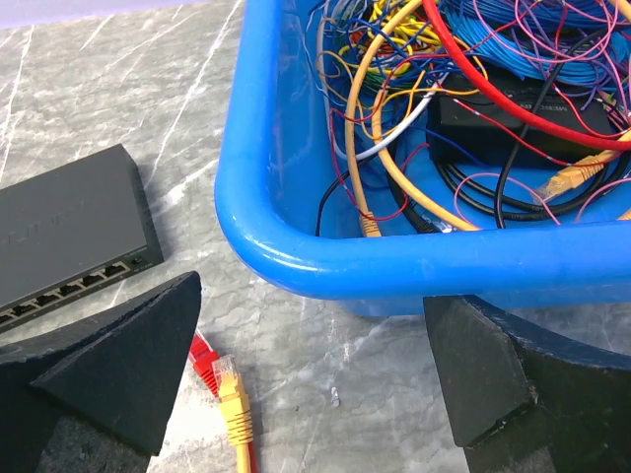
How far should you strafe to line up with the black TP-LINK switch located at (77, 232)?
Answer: 15.5 centimeters to the left.
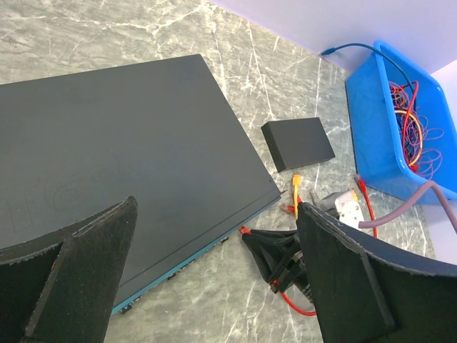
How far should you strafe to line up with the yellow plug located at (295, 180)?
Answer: 13.6 centimeters to the right.
